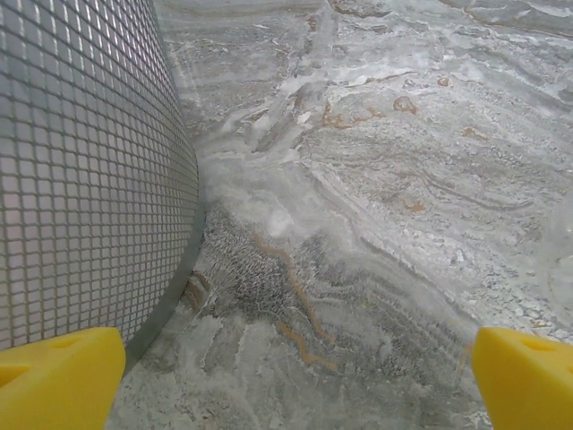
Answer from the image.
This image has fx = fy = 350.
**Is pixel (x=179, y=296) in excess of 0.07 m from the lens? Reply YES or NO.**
YES

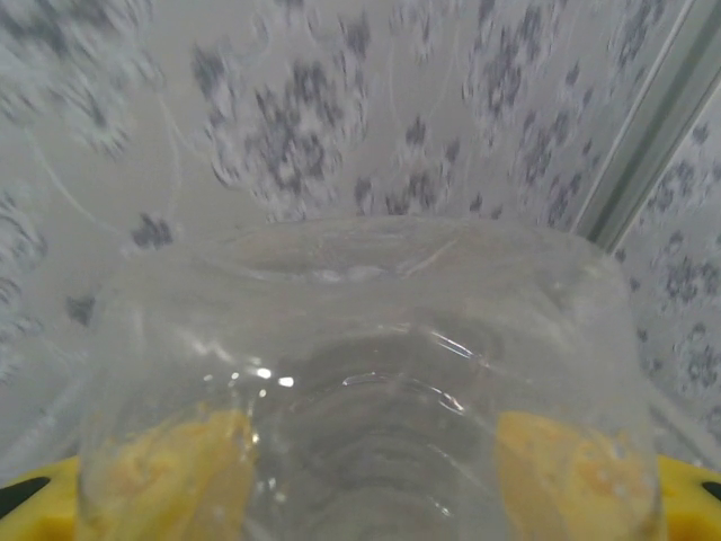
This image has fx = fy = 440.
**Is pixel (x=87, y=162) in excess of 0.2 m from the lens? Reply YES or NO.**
NO

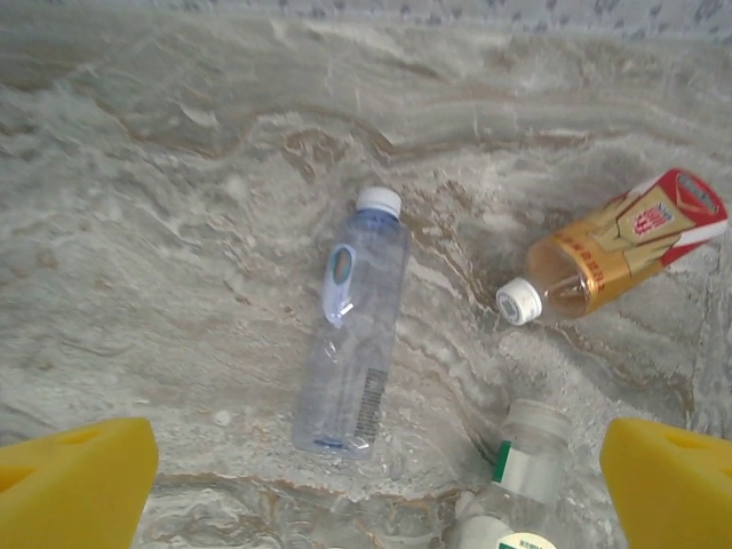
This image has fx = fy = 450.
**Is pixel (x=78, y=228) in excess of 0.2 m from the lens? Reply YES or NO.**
YES

